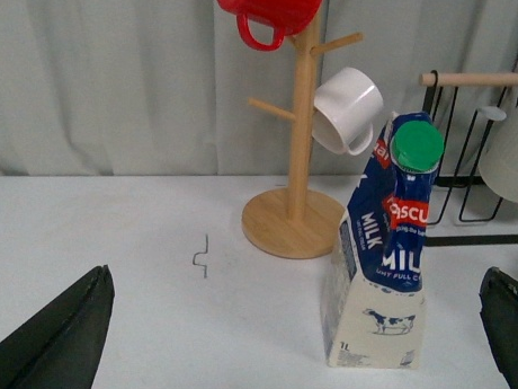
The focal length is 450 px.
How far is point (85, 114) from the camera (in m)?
0.552
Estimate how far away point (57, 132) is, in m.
0.565
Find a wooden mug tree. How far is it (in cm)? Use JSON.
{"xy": [291, 222], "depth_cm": 51.3}
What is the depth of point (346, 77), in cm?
46.5
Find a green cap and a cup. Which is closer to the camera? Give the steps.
Green cap: at (417, 149), depth ≈ 26.9 cm
Cup: at (349, 100), depth ≈ 45.1 cm
Compare the depths: 26.9 < 45.1
Closer to the camera: green cap
